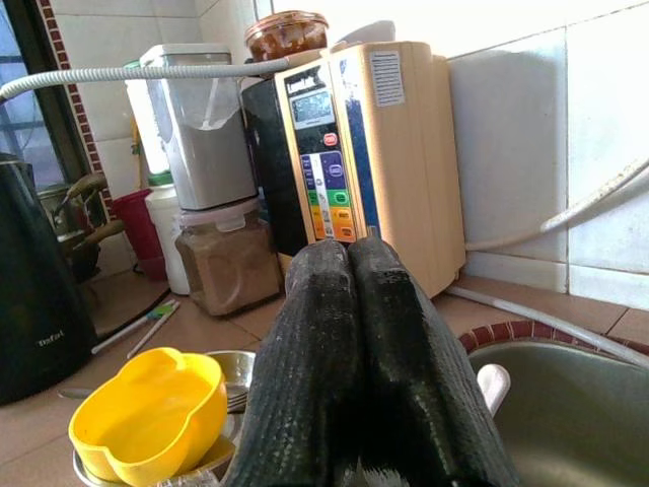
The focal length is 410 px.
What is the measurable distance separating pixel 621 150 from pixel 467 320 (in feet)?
0.72

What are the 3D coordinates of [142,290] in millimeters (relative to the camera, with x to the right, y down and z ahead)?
(-321, 94, 724)

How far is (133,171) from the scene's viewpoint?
2.818ft

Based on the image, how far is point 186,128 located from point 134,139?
0.39 m

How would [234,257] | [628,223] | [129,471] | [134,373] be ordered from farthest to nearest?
[234,257] > [628,223] > [134,373] > [129,471]

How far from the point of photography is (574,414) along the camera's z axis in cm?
37.7

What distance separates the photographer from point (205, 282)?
1.763ft

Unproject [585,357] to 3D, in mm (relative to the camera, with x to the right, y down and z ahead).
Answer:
(235, 107, 359)

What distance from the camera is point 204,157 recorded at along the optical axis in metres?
0.54

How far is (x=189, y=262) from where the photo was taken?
1.823ft

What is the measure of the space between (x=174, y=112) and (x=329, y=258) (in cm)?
51.4

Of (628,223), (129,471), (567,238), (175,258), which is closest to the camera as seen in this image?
(129,471)

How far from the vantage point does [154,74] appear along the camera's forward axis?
1.559ft

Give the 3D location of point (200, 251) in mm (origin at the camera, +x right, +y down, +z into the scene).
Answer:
(-157, 17, 524)

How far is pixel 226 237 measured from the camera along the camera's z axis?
0.53 m

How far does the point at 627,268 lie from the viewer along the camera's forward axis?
0.40 meters

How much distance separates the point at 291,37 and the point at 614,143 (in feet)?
1.27

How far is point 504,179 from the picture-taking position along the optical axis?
46.8cm

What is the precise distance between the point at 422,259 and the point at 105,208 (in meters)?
0.67

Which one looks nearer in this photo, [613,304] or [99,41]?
[613,304]

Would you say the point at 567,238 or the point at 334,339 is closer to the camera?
the point at 334,339

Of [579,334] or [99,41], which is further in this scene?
[99,41]

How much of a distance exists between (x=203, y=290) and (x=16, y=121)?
55.2cm
